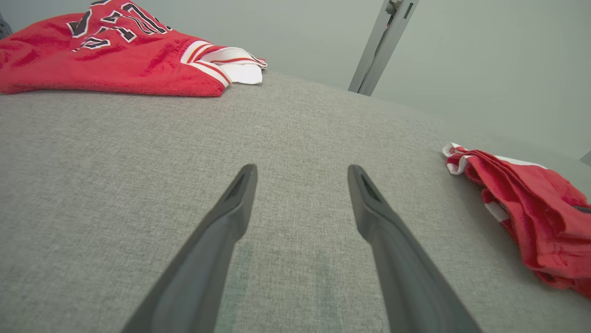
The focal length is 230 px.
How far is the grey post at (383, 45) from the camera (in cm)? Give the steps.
Physical size ≈ 7.8 cm
Edges: (368, 38), (394, 50)
Size in pixels = sqrt((394 - 368)^2 + (50 - 38)^2) = 29 px
Depth = focal length * physical size / size in pixels = 230 * 7.8 / 29 = 61.9 cm
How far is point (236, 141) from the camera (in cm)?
20.2
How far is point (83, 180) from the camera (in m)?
0.144
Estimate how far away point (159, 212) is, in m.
0.141
